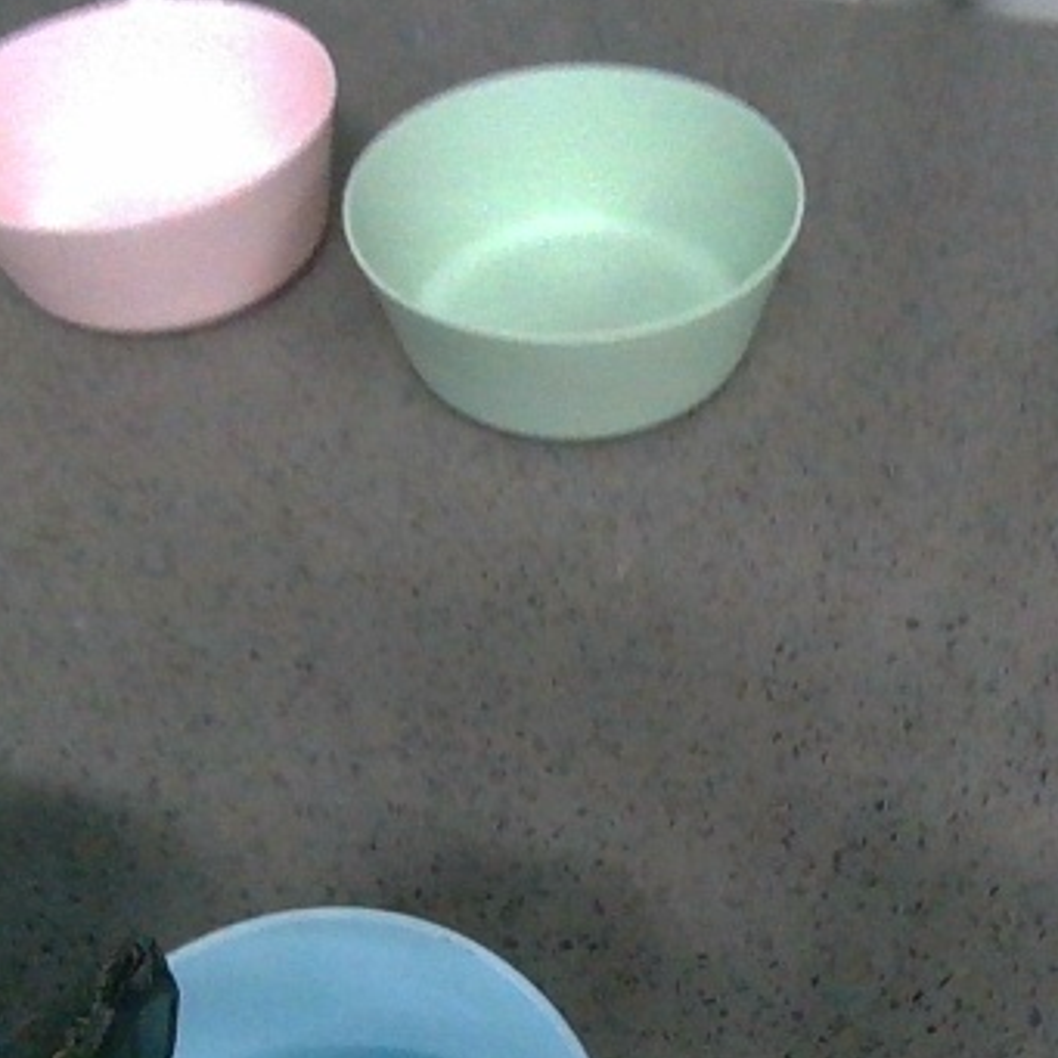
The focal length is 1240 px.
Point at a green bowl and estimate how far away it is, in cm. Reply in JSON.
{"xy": [569, 234], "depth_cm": 36.7}
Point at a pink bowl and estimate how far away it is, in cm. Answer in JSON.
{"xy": [134, 150], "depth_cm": 38.7}
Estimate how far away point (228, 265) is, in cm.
33.5
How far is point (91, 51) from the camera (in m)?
0.374
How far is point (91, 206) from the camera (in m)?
0.381
